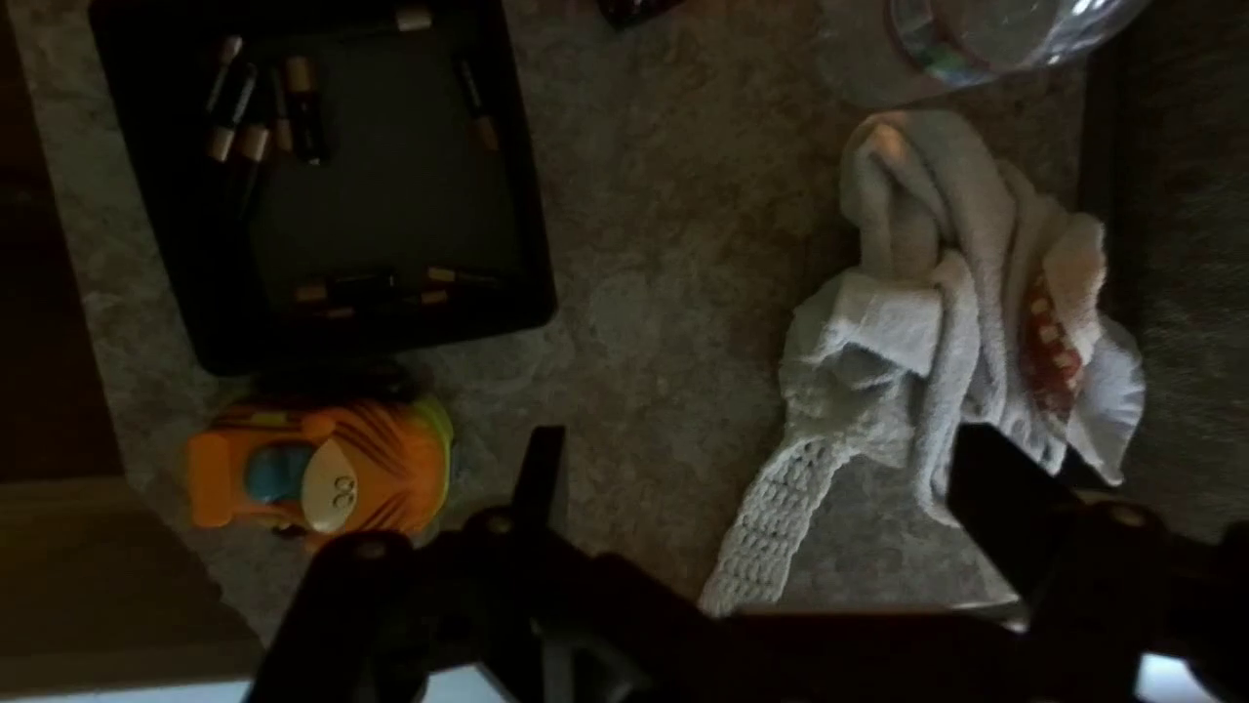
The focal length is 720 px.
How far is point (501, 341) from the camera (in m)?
0.394
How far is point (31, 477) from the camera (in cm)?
100.0
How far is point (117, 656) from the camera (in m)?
0.552
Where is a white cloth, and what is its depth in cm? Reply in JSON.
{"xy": [951, 335], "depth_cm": 31.5}
